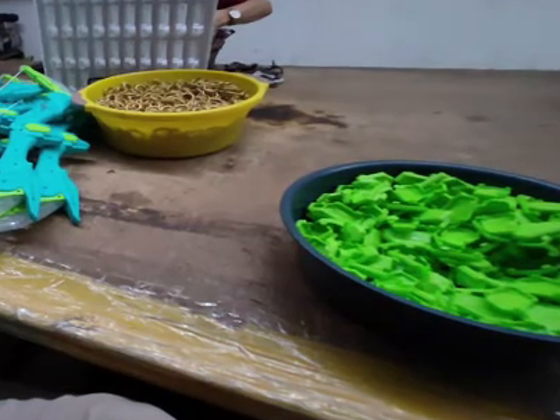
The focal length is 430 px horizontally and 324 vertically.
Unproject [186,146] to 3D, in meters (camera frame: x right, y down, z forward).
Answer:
(-0.139, -0.134, 0.697)

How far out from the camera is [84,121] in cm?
70.1

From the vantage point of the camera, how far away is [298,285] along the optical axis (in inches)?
19.73

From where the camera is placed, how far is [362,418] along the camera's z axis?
38.9 centimetres

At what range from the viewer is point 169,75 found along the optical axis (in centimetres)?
85.9

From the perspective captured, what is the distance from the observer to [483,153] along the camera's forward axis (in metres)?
0.873

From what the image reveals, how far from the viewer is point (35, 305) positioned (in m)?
0.391

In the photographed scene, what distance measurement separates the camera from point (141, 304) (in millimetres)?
427

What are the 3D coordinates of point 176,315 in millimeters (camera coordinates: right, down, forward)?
(-95, 137, 426)

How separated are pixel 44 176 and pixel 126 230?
16.0cm

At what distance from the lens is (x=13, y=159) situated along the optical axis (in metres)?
0.504

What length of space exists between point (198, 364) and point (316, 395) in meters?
0.090

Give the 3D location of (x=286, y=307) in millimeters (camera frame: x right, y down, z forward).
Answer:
(1, 124, 471)

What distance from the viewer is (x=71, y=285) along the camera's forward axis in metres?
0.429

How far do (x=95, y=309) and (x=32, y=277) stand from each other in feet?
0.297
